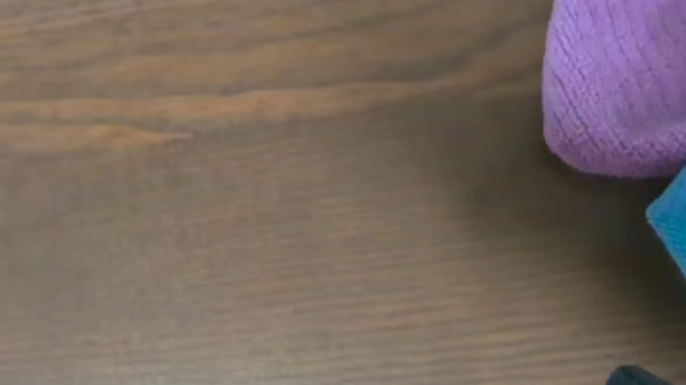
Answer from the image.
quick q: the surface at <101, 176> under 0.2m from the cam? (Y/N) N
Roughly how far is the surface at <353, 337> from the surface at <634, 47> in the actual scene? Tell me briefly. The distance separating the surface at <353, 337> and the surface at <634, 47> is roughly 0.177m.
From the camera, how far is the surface at <579, 272>? Tell me briefly. Measured from the camera, the surface at <579, 272> is 0.276m away.
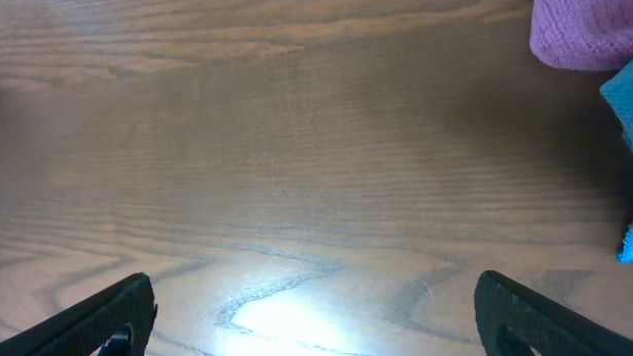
quick q: the surface at <331, 161> under 0.17m from the cam? (Y/N) N
Roughly how far is the surface at <26, 280> from the surface at <522, 112> in the actual scene? Tell me briefly. The distance separating the surface at <26, 280> and the surface at <522, 112> is roughly 0.472m.
From the camera, how far is the surface at <393, 185>? Tell me briefly. Measured from the camera, the surface at <393, 185> is 0.249m away.
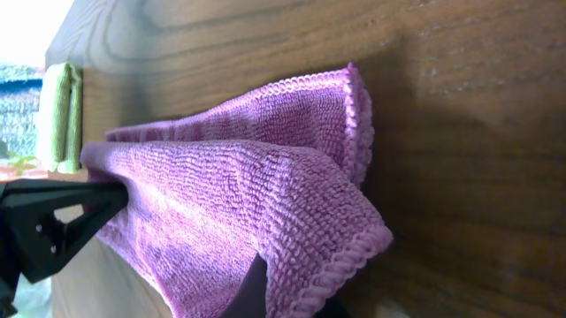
quick q: the surface at <118, 299> under 0.5m from the cam? (Y/N) Y
Roughly how far is the surface at <408, 151> from the surface at <455, 215> in the actual scene? Tell me briefly. The distance separating the surface at <408, 151> and the surface at <455, 215> is roughly 0.020m.
From the camera, how far is the surface at <380, 274>? Tell me briefly. Measured from the camera, the surface at <380, 274> is 0.089m away.
